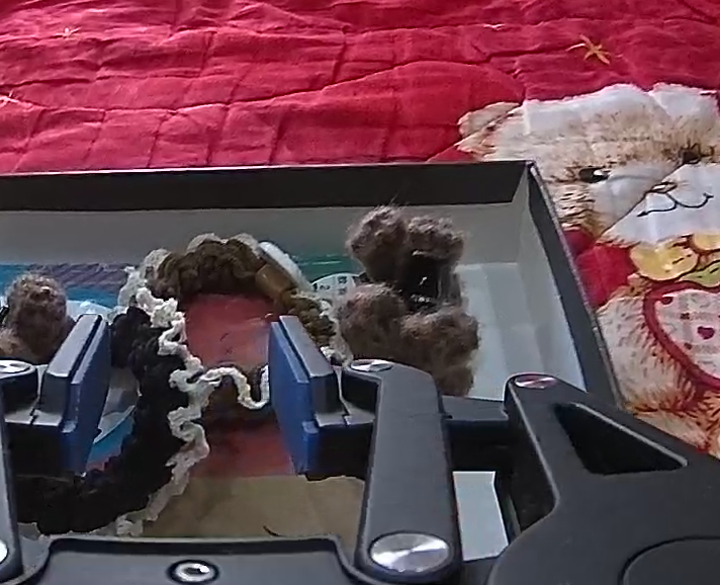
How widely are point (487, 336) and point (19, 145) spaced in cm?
26.1

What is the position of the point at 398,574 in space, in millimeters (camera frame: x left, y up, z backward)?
(-4, -24, -60)

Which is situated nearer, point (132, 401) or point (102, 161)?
point (132, 401)

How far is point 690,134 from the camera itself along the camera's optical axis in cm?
32.9

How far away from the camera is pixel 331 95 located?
37.9 centimetres

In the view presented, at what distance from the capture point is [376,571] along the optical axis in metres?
0.061

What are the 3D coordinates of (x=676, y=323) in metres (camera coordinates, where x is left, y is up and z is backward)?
(-0.108, -0.014, -0.241)

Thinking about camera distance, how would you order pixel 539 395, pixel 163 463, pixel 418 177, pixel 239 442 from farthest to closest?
pixel 418 177 → pixel 239 442 → pixel 163 463 → pixel 539 395

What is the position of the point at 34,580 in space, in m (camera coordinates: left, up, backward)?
(0.025, -0.024, -0.054)

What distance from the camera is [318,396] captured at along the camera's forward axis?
99mm

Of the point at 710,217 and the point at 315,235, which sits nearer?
the point at 315,235

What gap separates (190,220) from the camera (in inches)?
10.22

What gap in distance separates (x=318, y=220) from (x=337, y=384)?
0.163 meters

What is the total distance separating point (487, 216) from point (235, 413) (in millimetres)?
113

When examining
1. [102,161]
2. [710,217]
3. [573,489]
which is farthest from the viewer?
[102,161]

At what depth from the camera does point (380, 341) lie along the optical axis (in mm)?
187

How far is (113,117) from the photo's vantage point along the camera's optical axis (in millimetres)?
369

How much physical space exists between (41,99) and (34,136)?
0.047 meters

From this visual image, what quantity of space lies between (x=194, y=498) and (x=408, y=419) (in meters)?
0.119

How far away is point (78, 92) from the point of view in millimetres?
400

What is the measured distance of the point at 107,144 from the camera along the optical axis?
349mm

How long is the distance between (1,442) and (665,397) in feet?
0.645

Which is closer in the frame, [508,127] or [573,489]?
[573,489]
